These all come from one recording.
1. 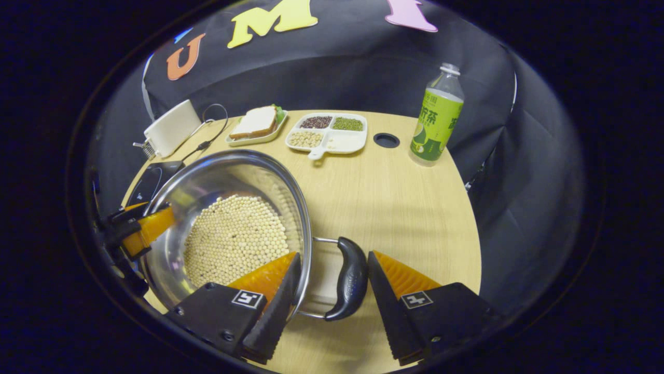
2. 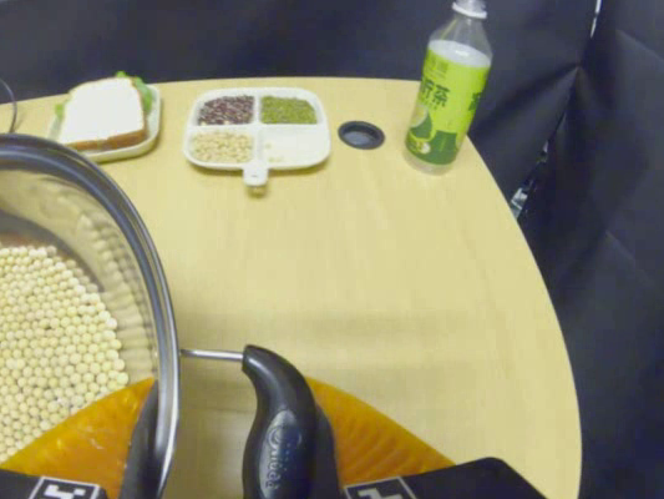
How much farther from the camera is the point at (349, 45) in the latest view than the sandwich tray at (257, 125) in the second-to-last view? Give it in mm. 280 millimetres
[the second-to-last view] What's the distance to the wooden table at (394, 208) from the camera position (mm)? about 216 millimetres
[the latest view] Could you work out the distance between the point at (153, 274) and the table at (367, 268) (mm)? about 231 millimetres
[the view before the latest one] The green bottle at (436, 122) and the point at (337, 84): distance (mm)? about 416 millimetres
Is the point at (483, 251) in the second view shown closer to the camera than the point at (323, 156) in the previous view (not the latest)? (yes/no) no
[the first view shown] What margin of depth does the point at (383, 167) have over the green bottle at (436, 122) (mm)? about 78 millimetres
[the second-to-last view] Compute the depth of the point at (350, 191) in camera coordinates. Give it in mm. about 240 millimetres
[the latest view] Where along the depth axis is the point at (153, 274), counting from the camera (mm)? about 130 millimetres
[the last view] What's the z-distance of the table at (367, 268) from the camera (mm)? about 341 millimetres
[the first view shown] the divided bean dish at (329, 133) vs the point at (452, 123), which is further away the divided bean dish at (329, 133)
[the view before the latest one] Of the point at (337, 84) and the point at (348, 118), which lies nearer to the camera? the point at (348, 118)
